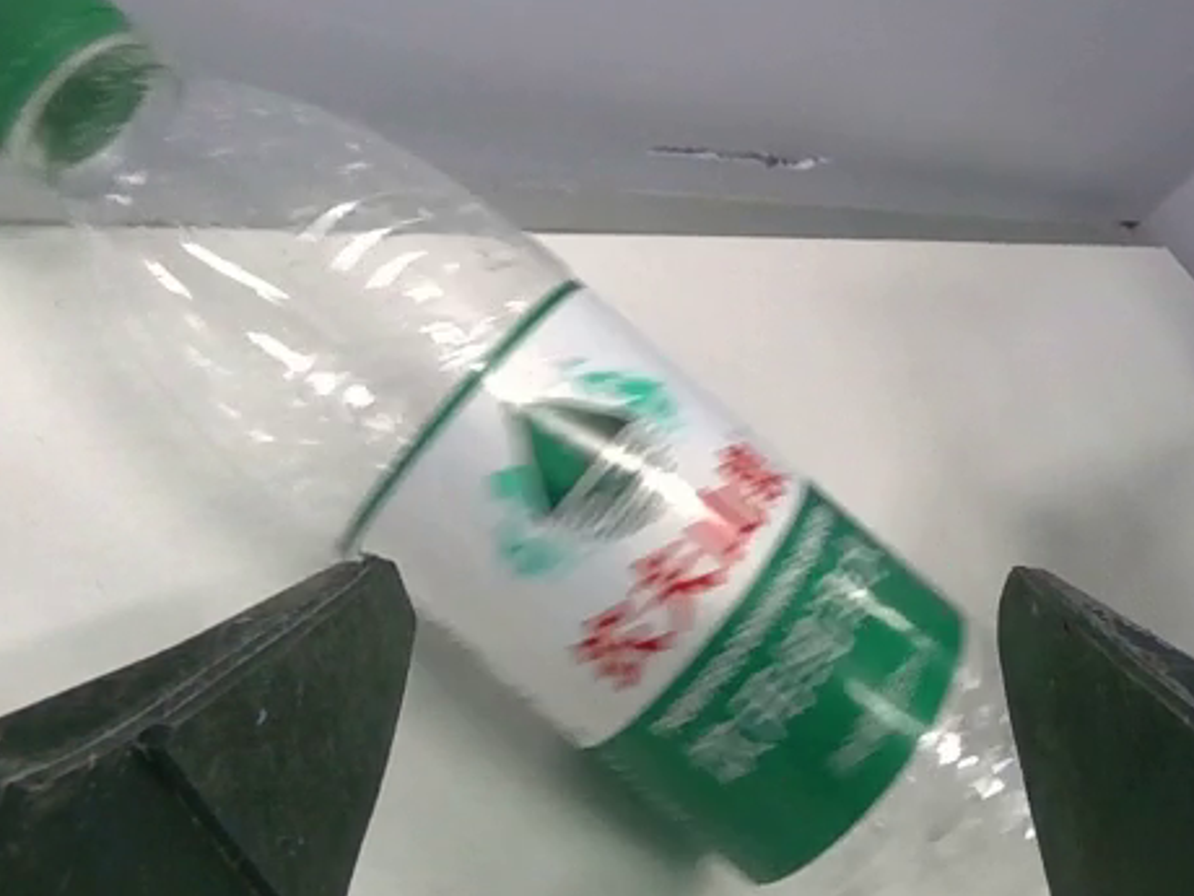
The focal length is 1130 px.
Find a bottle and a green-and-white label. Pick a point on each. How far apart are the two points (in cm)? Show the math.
Bottle: at (455, 419), depth ≈ 18.1 cm
Green-and-white label: at (652, 580), depth ≈ 18.0 cm
Difference across the image ≈ 4.1 cm
Depth difference = 18.1 - 18.0 = 0.1 cm
Total distance = √(difference across the image² + depth difference²) = √(4.1² + 0.1²) = 4.1 cm
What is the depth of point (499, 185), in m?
0.34
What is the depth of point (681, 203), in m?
0.41
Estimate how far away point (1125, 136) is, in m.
0.65
